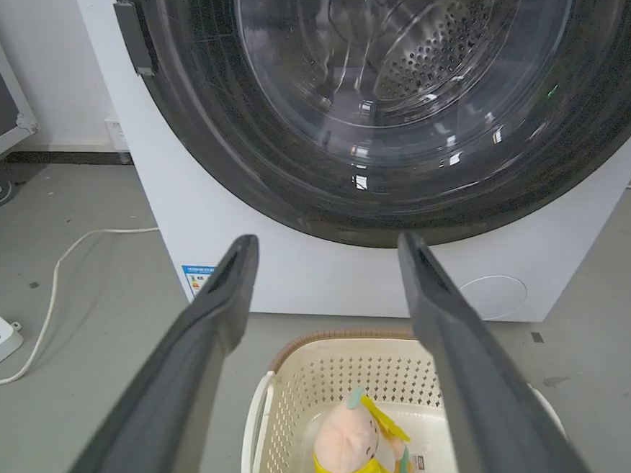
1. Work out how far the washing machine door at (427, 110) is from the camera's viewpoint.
Looks like 400 millimetres.
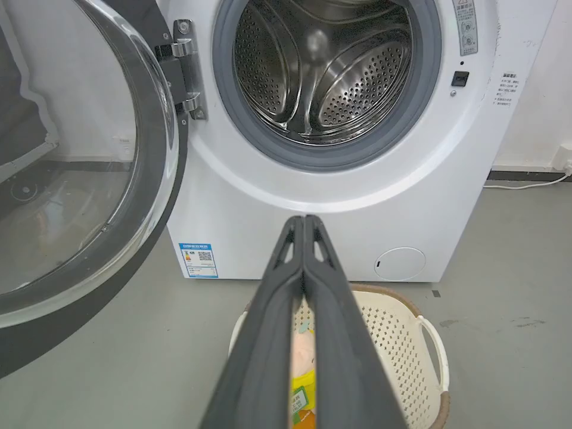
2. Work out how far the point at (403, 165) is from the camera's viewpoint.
Looks like 506 millimetres.
